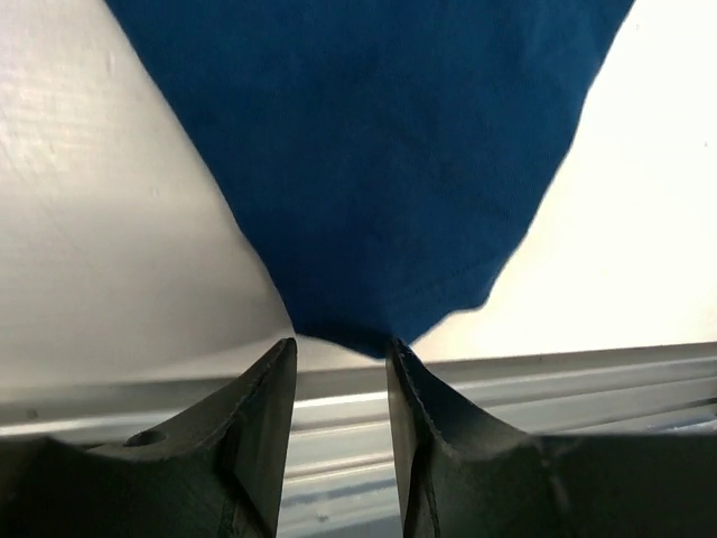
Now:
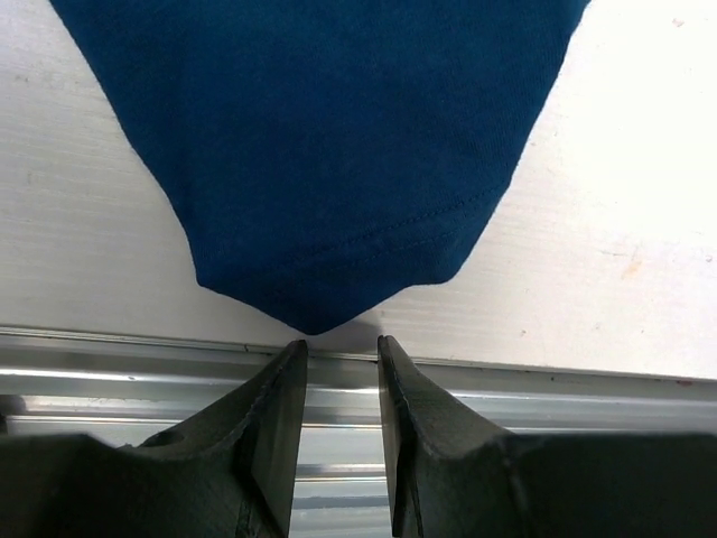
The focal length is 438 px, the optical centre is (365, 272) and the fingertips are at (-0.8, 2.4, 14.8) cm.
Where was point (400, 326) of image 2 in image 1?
[432, 340]
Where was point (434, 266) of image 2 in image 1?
[472, 295]
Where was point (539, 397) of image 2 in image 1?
[538, 377]
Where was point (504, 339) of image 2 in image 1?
[522, 337]
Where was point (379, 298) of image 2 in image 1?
[426, 324]
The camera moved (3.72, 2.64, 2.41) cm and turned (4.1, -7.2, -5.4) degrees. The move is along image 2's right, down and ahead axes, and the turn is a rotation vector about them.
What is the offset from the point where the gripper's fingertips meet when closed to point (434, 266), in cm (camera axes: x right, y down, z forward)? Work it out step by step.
Match in image 1: (472, 295)
Lens distortion: small
With the camera's turn undone = (472, 295) rotated by (-4.1, 7.2, 5.4) degrees = (529, 341)
Shift in x = 529 - 434 = 95 px
Pixels from centre = 529 - 365 = 164 px
Depth = (focal length * move right - pixels from centre * move ahead) / shift = (438 * 3.72 - 164 * 2.41) / 95 = (1629.36 - 395.24) / 95 = 1234.12 / 95 = 13.0 cm
Right of the camera = (x - centre x) * depth / focal length = (434 - 365) * 13.0 / 438 = 2.0 cm
Down from the camera = (y - centre y) * depth / focal length = (266 - 272) * 13.0 / 438 = -0.2 cm
Offset = (right, down, depth) - fingertips = (2.0, -0.2, 13.0) - (-0.8, 2.4, 14.8) = (2.8, -2.6, -1.8) cm
Is that point where the fingertips would close? no
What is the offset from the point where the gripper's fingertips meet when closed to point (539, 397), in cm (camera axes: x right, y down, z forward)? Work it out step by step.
Match in image 1: (538, 377)
Lens distortion: small
With the camera's turn undone = (538, 377) rotated by (-4.1, 7.2, 5.4) degrees = (597, 438)
Shift in x = 597 - 539 = 58 px
Pixels from centre = 597 - 365 = 232 px
Depth = (focal length * move right - pixels from centre * move ahead) / shift = (438 * 3.72 - 232 * 2.41) / 58 = (1629.36 - 559.12) / 58 = 1070.24 / 58 = 18.5 cm
Right of the camera = (x - centre x) * depth / focal length = (539 - 365) * 18.5 / 438 = 7.3 cm
Down from the camera = (y - centre y) * depth / focal length = (397 - 272) * 18.5 / 438 = 5.3 cm
Offset = (right, down, depth) - fingertips = (7.3, 5.3, 18.5) - (-0.8, 2.4, 14.8) = (8.1, 2.9, 3.7) cm
Is that point where the fingertips would close? no
